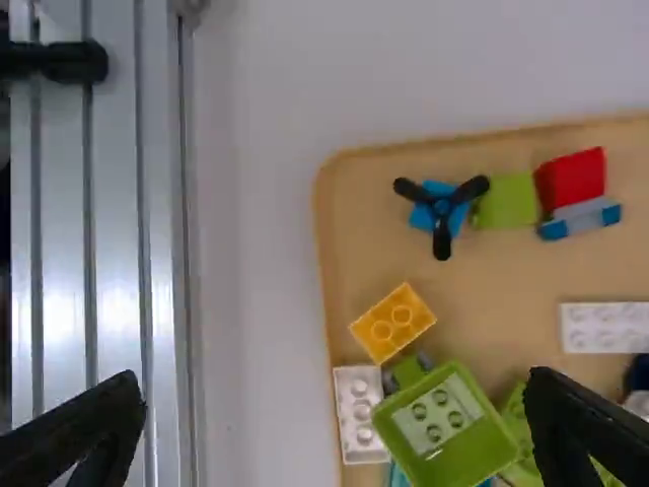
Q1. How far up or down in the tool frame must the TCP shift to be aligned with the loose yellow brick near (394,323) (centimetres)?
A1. down by 9.0 centimetres

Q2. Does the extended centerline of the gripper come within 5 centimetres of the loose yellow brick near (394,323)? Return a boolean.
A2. false

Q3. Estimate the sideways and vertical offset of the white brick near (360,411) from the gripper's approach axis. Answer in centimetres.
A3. right by 1.8 centimetres, down by 14.7 centimetres

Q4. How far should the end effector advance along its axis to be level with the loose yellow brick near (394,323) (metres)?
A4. 0.146 metres

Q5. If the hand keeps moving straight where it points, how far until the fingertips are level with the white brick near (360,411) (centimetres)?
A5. 12.3 centimetres

